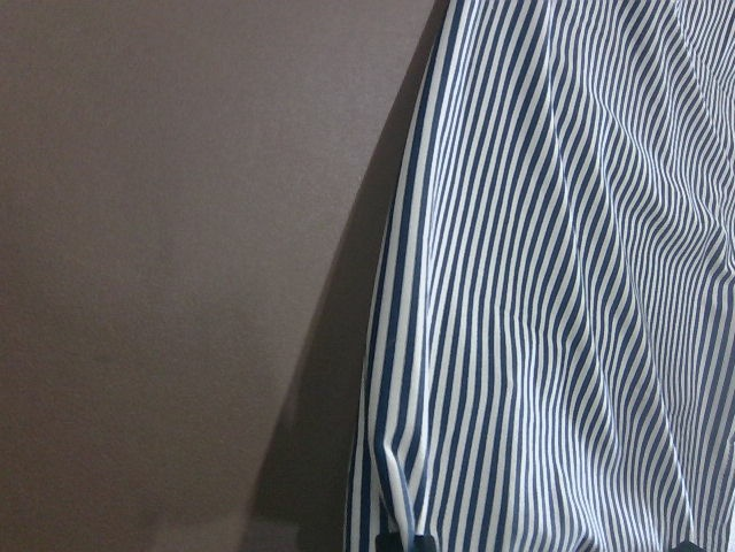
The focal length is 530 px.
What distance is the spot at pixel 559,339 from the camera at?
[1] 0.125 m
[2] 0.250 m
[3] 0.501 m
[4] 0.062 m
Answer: [2] 0.250 m
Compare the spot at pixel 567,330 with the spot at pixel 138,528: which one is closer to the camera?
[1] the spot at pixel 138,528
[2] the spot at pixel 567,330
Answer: [1] the spot at pixel 138,528
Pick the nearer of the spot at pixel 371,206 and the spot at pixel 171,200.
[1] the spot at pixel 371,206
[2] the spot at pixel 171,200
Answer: [2] the spot at pixel 171,200
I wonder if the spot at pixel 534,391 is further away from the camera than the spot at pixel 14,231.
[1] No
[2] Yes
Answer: [2] Yes
